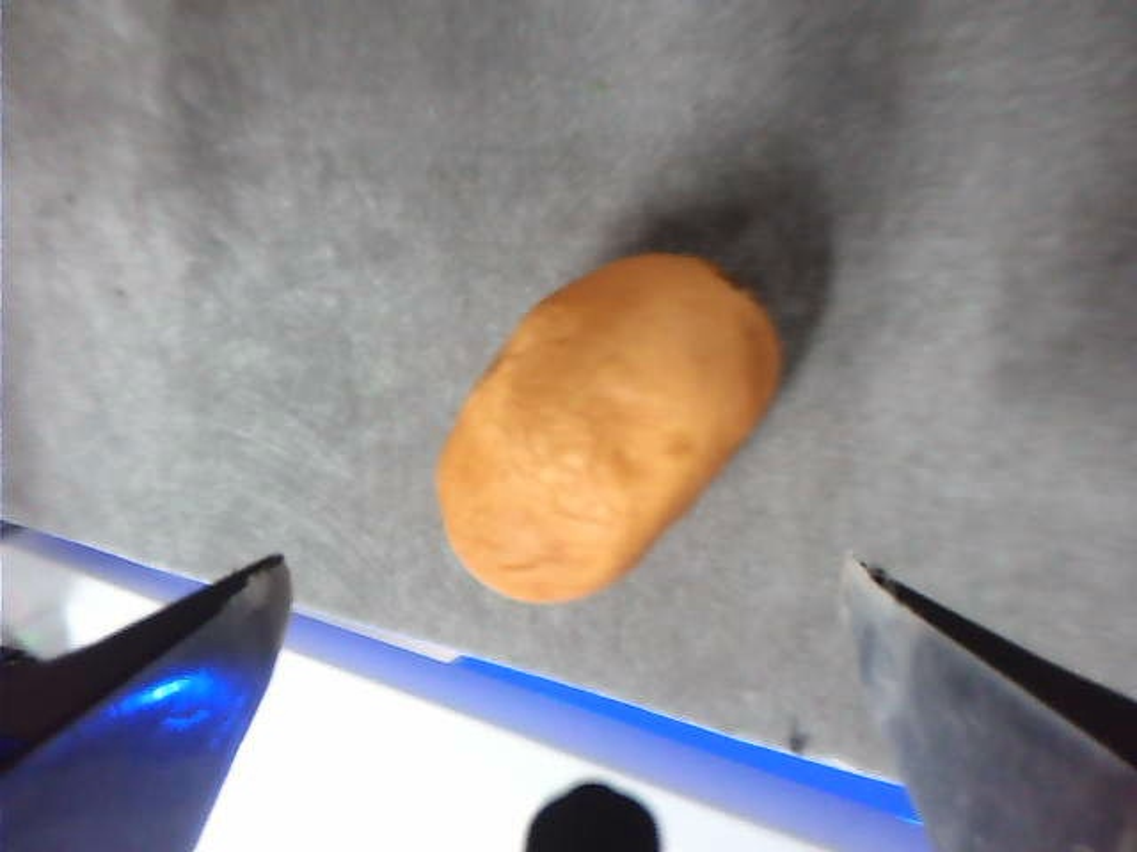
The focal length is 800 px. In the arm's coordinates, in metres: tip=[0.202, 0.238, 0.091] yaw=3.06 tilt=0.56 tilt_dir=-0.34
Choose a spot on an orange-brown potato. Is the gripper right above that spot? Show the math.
Orange-brown potato: at (617, 398)
Going straight down, the gripper lands at: (685, 507)
Error right in the image ~ -0.011 m
Error up in the image ~ 0.024 m
Image right, in the arm's axes = (cos(yaw), sin(yaw)) = (cos(3.06), sin(3.06)) = (-0.997, 0.082)
Image up, in the arm's axes = (-sin(yaw), cos(yaw)) = (-0.082, -0.997)
Move = error right * image right + error up * image up = -0.011 * (-0.997, 0.082) + 0.024 * (-0.082, -0.997) = (0.009, -0.025) m
Target = tip + move = (0.202, 0.238) + (0.009, -0.025) = (0.211, 0.213) m
Distance to move = sqrt(0.009**2 + (-0.025)**2) = 0.027 m
Lined up (within 0.02 m)? 0.027 >= 0.02, so no
